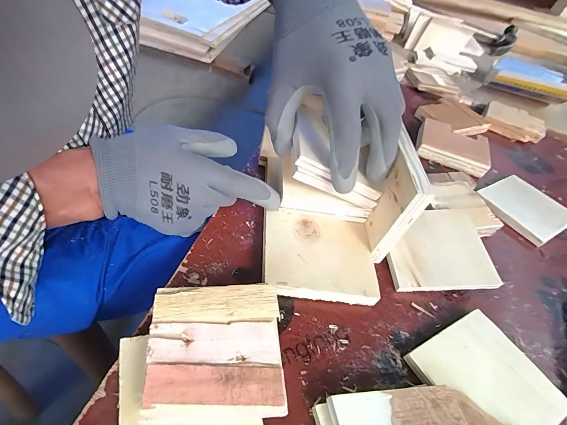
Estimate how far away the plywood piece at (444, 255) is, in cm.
30.4
